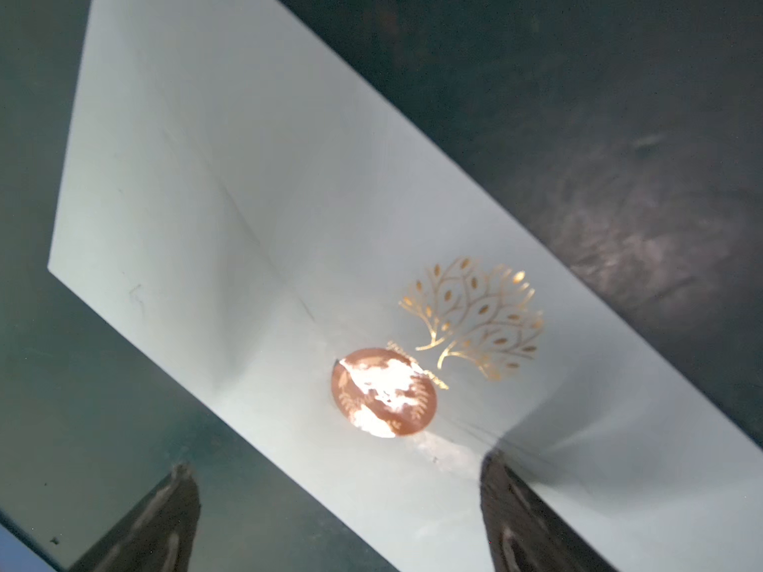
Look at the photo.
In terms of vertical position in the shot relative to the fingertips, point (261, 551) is further down.
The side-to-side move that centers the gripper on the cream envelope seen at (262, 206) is 1.9 cm to the left.
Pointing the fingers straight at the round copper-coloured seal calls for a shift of 1.4 cm to the right and 2.2 cm up.
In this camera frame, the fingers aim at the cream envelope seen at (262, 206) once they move up.
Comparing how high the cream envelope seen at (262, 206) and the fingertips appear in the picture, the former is higher.
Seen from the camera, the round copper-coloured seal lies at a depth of 9.5 cm.
